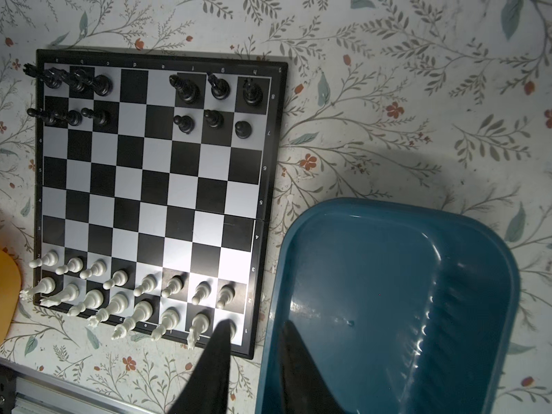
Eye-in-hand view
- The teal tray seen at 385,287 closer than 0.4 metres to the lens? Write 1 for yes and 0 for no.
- 1
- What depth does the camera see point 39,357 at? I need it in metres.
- 0.291 metres.
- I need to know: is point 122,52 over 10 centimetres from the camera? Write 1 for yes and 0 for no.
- 1
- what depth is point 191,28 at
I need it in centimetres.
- 23.3 centimetres.
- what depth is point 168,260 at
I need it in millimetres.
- 243 millimetres.
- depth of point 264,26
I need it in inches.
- 9.0 inches.
